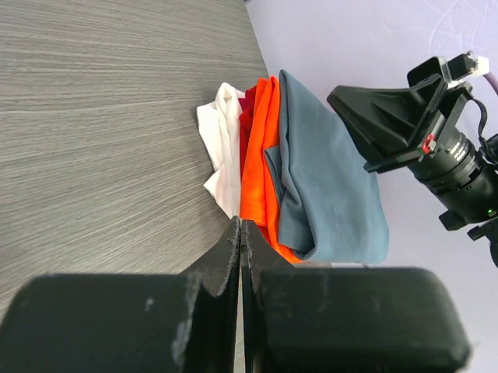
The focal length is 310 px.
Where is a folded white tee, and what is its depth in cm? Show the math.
Position in the image: (222, 136)
Opposite edges: (216, 203), (220, 86)
Size in pixels = √((220 − 216)² + (203 − 86)²) = 117 px
Actual size ≈ 13.4 cm
Depth = focal length × actual size ÷ size in pixels = 310 × 13.4 ÷ 117 = 35.5 cm
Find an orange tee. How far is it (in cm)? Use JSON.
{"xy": [257, 163], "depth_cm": 31.4}
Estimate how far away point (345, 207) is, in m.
0.375
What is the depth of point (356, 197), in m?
0.399
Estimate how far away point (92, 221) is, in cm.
23.4
